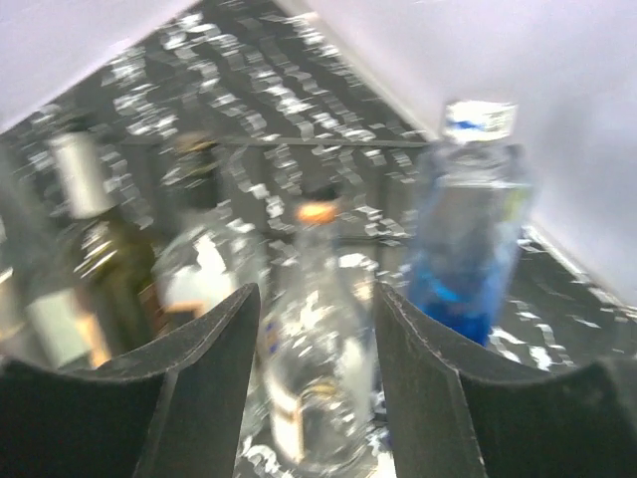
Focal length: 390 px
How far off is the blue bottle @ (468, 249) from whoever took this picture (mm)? I'd say 228 mm.
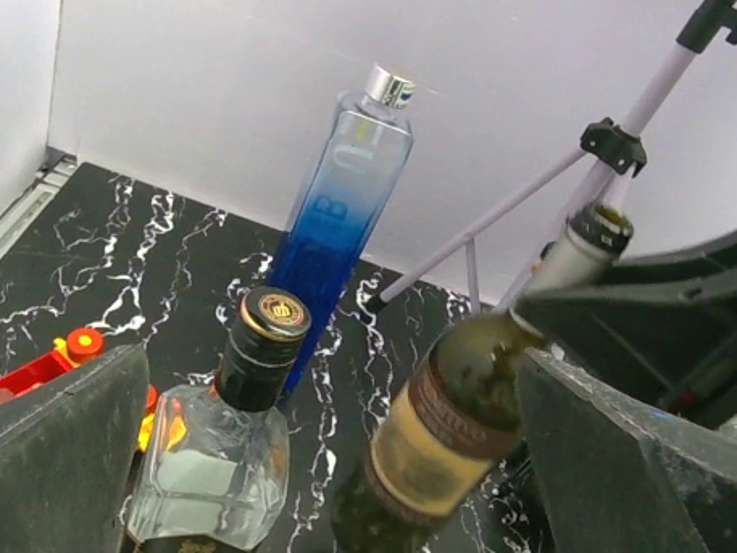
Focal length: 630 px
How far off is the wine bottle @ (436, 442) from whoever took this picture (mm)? I'd say 350 mm.
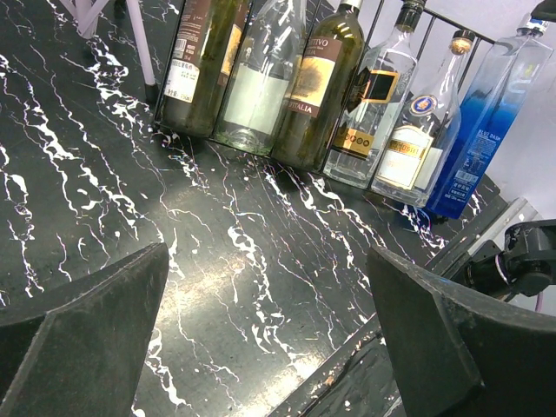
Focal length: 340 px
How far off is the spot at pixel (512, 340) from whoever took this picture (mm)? I'd say 61 mm.
